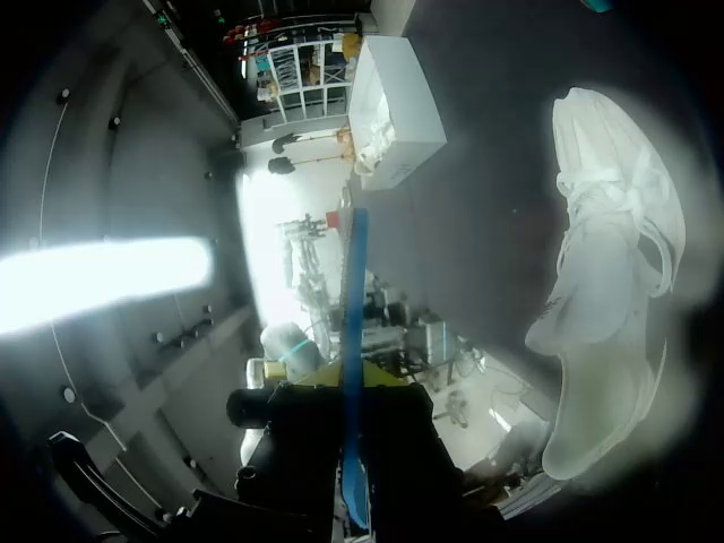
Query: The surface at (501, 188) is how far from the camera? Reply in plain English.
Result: The scene depth at the surface at (501, 188) is 26 cm.
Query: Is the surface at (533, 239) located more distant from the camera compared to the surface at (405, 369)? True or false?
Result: false
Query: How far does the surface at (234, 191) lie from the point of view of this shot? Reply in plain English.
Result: The camera sees the surface at (234, 191) at a depth of 458 cm.
